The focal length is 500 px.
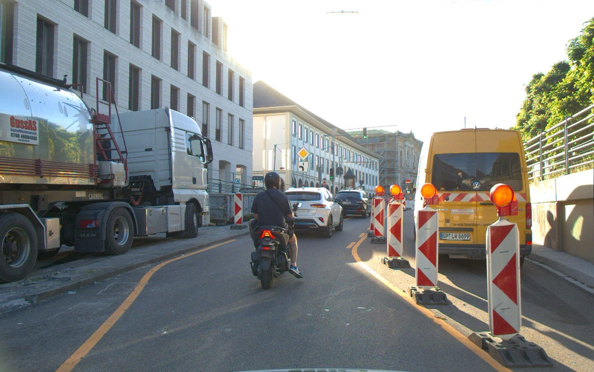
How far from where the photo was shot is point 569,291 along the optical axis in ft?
24.0

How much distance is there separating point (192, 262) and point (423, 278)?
4.86 meters

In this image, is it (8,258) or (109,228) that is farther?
(109,228)

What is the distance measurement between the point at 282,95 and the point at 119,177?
64961mm

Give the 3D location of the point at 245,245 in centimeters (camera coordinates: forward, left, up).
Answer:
(1300, 147, -154)

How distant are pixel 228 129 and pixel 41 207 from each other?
1342 inches

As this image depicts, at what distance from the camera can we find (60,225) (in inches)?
337

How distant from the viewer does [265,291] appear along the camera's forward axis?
23.4 ft

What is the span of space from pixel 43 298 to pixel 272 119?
54491 millimetres

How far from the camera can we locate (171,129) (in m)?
13.3

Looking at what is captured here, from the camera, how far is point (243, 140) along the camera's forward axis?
1821 inches

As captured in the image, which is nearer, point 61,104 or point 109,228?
point 61,104

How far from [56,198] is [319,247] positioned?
6.12m

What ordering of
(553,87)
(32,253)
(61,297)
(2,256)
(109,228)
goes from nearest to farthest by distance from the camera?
(61,297) < (2,256) < (32,253) < (109,228) < (553,87)

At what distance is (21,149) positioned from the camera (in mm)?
8005

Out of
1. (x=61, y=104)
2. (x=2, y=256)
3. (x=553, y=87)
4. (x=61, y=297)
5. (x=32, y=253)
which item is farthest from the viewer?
(x=553, y=87)

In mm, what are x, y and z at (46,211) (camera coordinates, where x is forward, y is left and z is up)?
(9040, 4616, -496)

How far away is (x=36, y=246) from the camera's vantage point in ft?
26.4

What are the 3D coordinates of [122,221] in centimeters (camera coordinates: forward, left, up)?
(1089, 392, -81)

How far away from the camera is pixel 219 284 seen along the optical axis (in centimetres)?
784

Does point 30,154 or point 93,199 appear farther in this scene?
point 93,199

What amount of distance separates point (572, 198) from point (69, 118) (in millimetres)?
10000

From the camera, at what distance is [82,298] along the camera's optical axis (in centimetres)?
672
